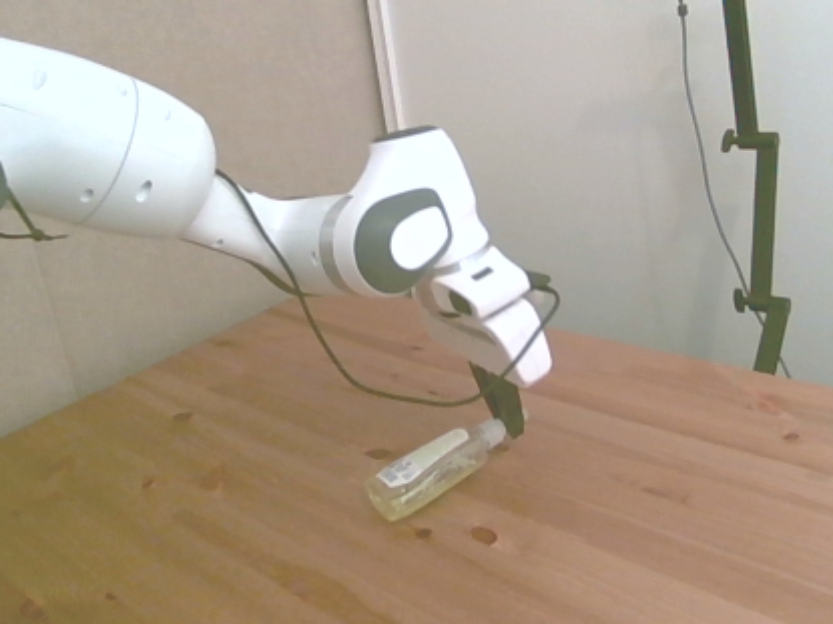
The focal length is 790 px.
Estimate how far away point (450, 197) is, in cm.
73.9
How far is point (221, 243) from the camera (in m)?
0.686
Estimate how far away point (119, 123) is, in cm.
49.8
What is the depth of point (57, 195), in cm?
49.1
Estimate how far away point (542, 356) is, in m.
0.735
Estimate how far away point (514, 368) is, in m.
0.725
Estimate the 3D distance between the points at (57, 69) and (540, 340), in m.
0.463
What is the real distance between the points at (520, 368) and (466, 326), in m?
0.090
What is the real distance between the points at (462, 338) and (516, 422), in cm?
11.2
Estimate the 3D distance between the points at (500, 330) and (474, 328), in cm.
6.5
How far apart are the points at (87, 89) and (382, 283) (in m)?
0.286
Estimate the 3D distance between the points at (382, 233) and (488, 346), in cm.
17.8
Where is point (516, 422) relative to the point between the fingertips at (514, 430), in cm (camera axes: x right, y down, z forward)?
0.1, -1.3, -1.4
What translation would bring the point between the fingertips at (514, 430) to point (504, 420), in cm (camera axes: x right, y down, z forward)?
-1.2, -1.6, -1.7
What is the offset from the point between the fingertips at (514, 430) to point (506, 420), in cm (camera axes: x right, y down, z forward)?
-1.0, -1.7, -2.2
